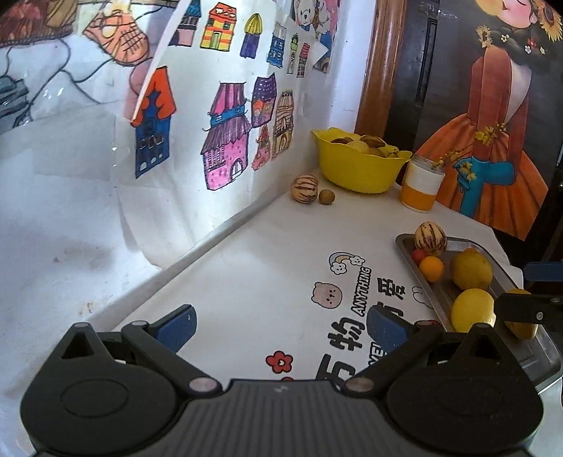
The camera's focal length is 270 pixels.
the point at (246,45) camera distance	22.0cm
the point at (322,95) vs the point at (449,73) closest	The point at (322,95)
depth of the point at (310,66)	40.2cm
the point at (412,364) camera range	6.3cm
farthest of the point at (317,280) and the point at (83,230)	The point at (317,280)
